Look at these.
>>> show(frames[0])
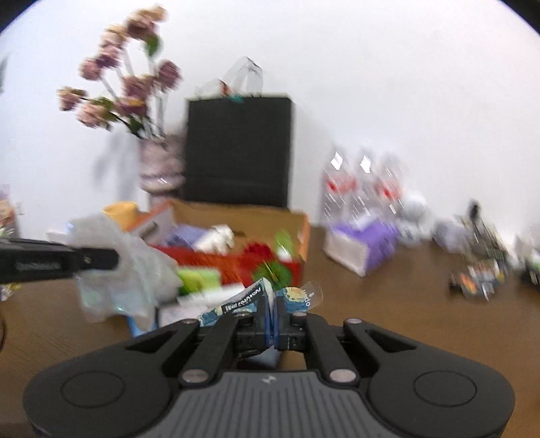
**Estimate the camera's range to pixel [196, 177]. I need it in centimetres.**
~56.0 centimetres

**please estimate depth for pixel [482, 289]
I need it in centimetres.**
~35.7 centimetres

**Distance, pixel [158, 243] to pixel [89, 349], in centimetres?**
~31.2 centimetres

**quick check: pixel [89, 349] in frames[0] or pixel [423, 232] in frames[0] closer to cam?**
Pixel [89, 349] in frames[0]

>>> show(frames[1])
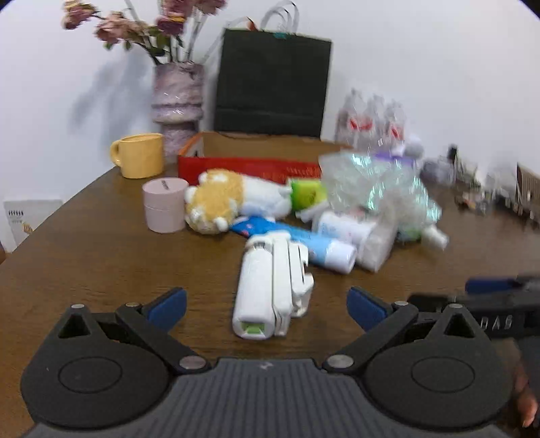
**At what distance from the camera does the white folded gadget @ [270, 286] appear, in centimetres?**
~17.1 centimetres

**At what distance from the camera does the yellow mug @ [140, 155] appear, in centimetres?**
~40.8 centimetres

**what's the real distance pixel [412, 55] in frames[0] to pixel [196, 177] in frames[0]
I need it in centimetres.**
~64.5 centimetres

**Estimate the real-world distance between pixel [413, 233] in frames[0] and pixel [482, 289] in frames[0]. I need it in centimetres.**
~25.1 centimetres

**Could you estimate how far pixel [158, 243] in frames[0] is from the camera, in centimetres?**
~51.5 centimetres

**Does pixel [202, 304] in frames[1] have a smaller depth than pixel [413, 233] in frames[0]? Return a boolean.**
True

